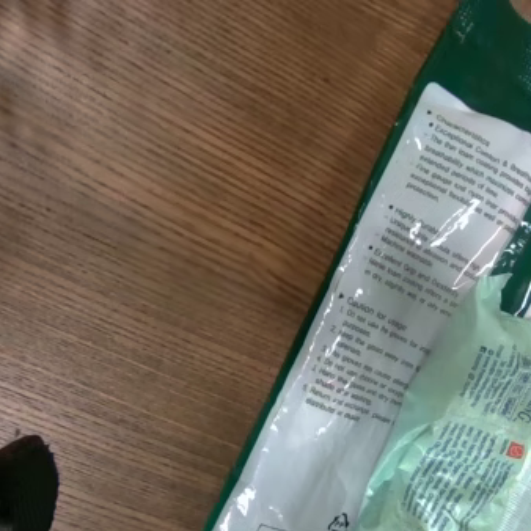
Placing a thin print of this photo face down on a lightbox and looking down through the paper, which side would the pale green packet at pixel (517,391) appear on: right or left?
left

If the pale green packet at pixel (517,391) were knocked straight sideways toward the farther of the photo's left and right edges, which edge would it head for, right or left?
left

